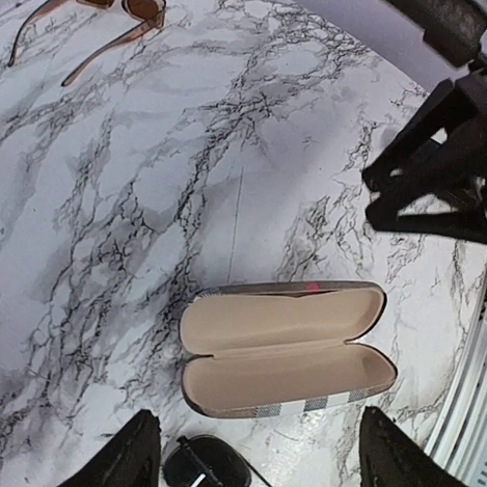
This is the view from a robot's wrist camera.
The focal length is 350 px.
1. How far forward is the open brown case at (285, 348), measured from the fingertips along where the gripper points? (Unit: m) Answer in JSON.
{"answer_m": 0.146}
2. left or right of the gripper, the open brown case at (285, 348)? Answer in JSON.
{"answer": "right"}
